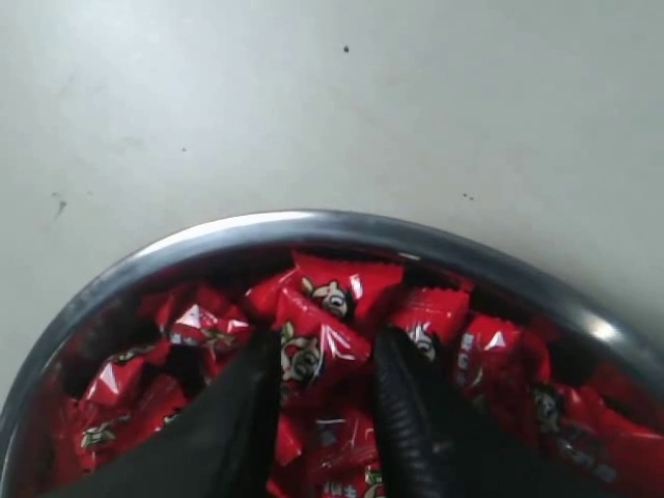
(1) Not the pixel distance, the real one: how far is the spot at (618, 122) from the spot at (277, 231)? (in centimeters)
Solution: Around 9.4 cm.
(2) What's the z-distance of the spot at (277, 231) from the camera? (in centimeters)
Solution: Around 12.9 cm.
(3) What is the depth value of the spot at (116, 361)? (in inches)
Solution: Around 6.2 in.
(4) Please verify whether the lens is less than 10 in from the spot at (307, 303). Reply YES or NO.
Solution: YES.
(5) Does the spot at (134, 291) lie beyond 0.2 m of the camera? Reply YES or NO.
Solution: NO.
